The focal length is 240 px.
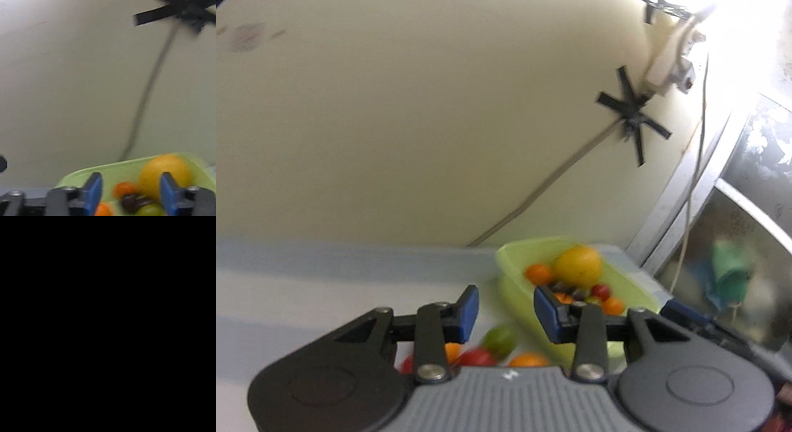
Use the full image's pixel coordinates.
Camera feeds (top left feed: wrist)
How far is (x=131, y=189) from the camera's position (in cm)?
29.6

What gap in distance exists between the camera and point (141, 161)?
0.327 metres

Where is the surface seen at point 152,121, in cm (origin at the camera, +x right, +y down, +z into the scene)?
(6.9, 2.0, 37.1)

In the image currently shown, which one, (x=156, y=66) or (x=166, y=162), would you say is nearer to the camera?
(x=166, y=162)

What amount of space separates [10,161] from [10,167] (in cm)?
1.3

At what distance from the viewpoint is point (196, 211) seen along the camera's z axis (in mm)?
76

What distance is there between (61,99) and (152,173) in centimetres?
20.3

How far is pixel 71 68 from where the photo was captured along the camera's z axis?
1.249 ft

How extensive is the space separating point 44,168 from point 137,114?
0.202 metres

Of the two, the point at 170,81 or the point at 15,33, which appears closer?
the point at 170,81

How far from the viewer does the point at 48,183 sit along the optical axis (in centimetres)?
43.4

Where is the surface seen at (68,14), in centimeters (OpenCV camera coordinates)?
(-6.5, -14.9, 36.5)

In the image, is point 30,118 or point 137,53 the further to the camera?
point 30,118

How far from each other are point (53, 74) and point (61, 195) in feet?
1.053

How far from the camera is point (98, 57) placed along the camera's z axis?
369mm

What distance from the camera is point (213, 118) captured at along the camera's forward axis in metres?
0.348

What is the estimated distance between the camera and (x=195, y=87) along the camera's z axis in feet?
1.135
